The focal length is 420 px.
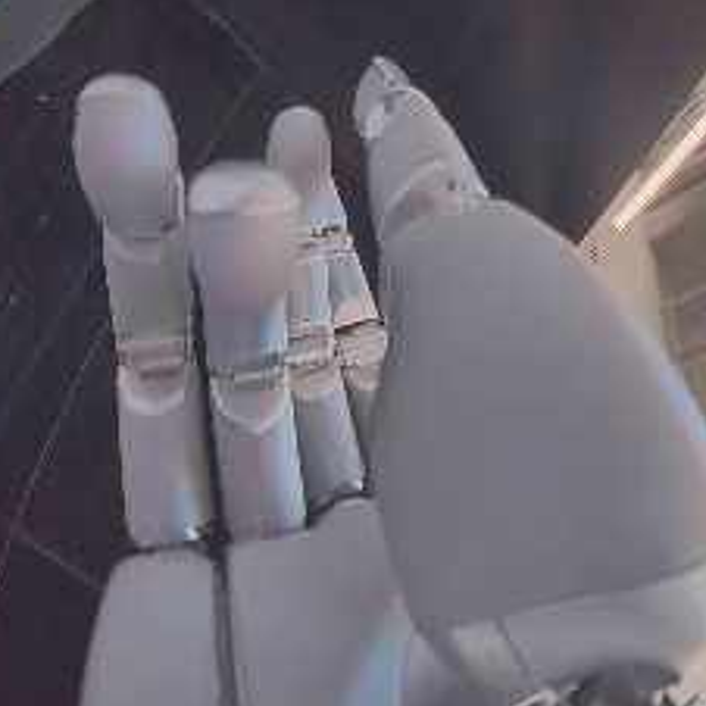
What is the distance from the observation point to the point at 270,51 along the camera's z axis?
885 mm

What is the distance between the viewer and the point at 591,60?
0.763 m

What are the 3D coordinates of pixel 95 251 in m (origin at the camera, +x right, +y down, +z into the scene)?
(-0.473, -0.123, 0.700)

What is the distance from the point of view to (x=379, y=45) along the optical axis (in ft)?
2.709

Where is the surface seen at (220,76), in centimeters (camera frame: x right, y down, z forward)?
(-33.0, -49.2, 87.8)

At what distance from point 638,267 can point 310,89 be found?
2315 millimetres

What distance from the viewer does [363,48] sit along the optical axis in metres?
0.847

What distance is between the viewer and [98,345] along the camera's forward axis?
702 millimetres

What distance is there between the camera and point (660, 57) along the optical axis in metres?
0.719

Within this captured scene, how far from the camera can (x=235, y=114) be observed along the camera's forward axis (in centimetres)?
89.8

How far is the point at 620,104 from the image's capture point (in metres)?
0.825

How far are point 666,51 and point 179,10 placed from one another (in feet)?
3.859

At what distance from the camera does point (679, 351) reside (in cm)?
224.5

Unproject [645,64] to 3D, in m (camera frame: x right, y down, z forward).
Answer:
(0.693, -0.541, 0.739)
